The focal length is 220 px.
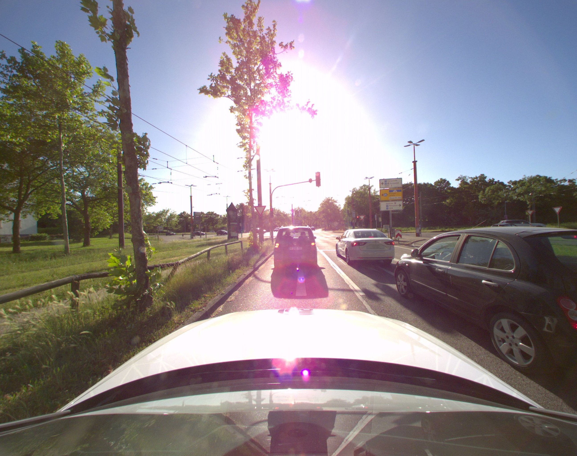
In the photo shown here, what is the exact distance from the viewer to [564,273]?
2.12 meters

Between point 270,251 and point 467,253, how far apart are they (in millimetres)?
10538

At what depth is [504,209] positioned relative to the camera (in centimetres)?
5648

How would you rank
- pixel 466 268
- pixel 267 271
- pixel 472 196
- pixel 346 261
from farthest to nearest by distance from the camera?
pixel 472 196 > pixel 346 261 > pixel 267 271 > pixel 466 268

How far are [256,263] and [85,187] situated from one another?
2658 cm

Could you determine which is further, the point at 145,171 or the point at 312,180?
the point at 312,180

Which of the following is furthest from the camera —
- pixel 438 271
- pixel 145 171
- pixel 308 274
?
pixel 308 274

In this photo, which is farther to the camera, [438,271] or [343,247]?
[343,247]

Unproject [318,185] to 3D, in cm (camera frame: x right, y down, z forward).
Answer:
(207, -321, 1697)

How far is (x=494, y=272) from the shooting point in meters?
2.63

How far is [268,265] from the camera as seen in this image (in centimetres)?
886

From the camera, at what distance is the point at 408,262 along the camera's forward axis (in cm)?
456

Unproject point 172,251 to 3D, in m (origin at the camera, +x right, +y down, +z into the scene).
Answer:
(-9.01, 1.82, 16.18)

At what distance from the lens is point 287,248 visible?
7993 millimetres

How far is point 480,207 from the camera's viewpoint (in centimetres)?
5931

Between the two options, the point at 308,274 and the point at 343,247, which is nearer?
the point at 308,274

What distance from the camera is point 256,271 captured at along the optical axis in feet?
24.9

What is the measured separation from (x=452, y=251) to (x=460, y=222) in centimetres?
7138

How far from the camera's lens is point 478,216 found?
193 ft

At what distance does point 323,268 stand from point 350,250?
1.45 meters

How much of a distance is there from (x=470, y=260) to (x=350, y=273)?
4.18 metres

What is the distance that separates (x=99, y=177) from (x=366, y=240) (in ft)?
86.5

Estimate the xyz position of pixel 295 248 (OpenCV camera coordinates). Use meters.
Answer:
(0.10, 0.80, 8.14)
